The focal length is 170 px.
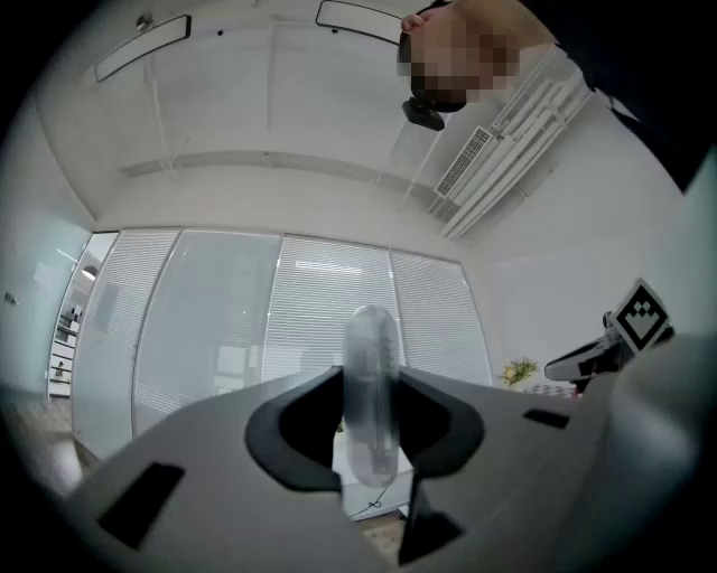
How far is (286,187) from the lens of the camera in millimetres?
1665

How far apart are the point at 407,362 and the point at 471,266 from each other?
1.580 metres

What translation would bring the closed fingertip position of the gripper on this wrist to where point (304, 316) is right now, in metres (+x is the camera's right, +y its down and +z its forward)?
(-0.403, 0.158, 1.057)

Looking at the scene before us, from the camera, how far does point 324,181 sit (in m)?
1.876

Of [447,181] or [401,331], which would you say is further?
[447,181]

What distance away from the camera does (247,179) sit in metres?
1.568

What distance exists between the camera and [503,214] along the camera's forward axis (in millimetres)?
1626

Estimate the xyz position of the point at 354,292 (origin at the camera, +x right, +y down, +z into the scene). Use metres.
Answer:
(-0.039, 0.048, 1.364)

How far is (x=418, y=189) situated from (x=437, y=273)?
1.260 m

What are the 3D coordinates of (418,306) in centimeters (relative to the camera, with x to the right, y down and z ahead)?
(53.7, 17.7, 148.5)

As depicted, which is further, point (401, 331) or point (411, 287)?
point (411, 287)

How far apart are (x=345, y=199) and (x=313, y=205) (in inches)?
15.78

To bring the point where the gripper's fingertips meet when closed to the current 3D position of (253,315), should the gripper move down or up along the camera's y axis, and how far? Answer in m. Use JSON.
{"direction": "down", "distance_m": 0.145}

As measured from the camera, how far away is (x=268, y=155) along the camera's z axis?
5.248ft

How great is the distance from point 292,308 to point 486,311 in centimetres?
207.0

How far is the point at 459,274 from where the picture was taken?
186.7 cm

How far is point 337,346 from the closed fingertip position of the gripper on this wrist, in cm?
110.7

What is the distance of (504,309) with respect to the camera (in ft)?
5.207

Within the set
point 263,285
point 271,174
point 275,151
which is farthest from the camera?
point 271,174

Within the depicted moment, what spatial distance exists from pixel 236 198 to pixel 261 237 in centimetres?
64.9

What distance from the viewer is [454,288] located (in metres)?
1.733

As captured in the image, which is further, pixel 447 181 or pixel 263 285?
pixel 447 181

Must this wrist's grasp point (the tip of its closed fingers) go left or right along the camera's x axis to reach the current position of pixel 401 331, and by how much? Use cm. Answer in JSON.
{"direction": "right", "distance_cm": 33.5}

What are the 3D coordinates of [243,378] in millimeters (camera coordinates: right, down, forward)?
(-731, 584, 869)

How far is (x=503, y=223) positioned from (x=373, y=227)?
163.3cm

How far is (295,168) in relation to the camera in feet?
5.982

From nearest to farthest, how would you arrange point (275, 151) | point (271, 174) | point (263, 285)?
point (263, 285) → point (275, 151) → point (271, 174)
